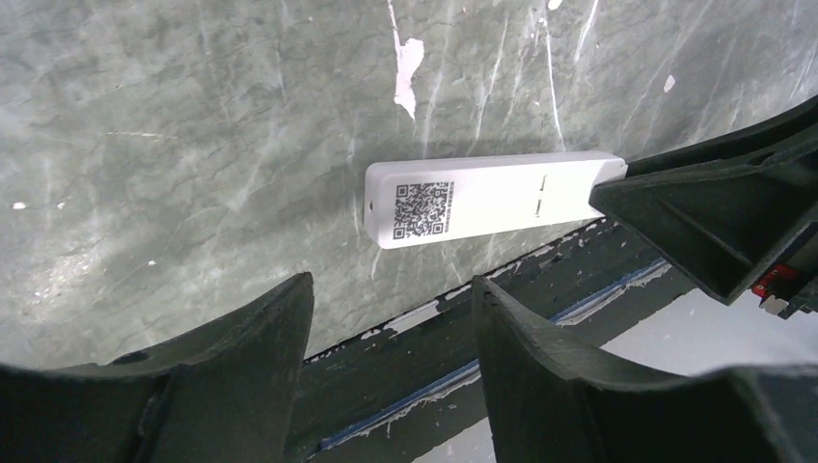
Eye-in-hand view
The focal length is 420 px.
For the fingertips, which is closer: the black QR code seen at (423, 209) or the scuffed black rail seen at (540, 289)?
The black QR code.
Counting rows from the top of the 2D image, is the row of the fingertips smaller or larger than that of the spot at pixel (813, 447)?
Smaller.
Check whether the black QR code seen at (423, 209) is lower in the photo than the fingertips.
No.
